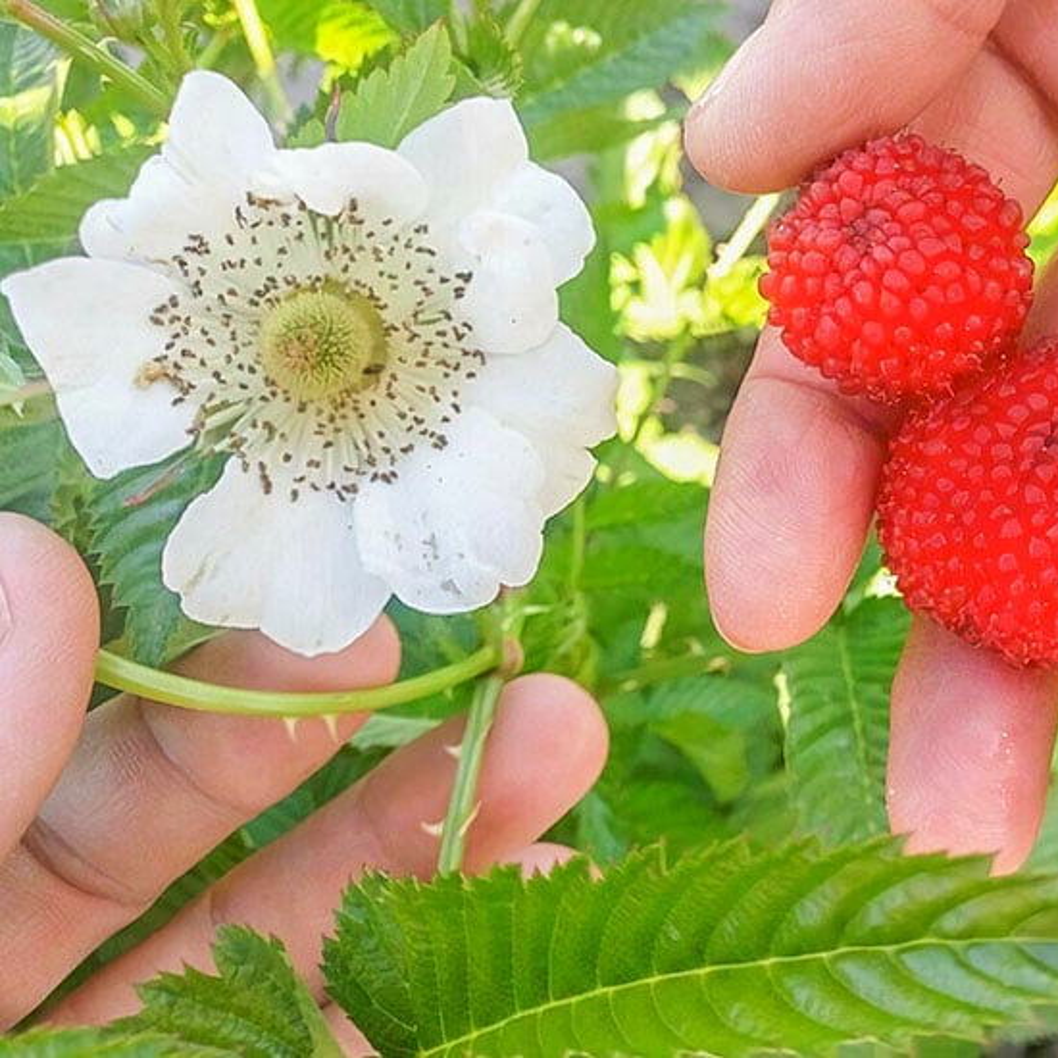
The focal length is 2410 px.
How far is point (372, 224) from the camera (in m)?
0.222
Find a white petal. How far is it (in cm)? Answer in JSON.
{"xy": [272, 566], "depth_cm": 23.0}
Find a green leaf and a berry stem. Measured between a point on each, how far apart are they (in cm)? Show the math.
Green leaf: at (843, 718), depth ≈ 27.8 cm
Berry stem: at (285, 701), depth ≈ 23.6 cm
Difference across the image ≈ 5.5 cm
Depth difference = 27.8 - 23.6 = 4.2 cm
Distance = √(difference across the image² + depth difference²) = √(5.5² + 4.2²) = 6.9 cm
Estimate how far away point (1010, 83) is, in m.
0.285
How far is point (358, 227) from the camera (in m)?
0.223
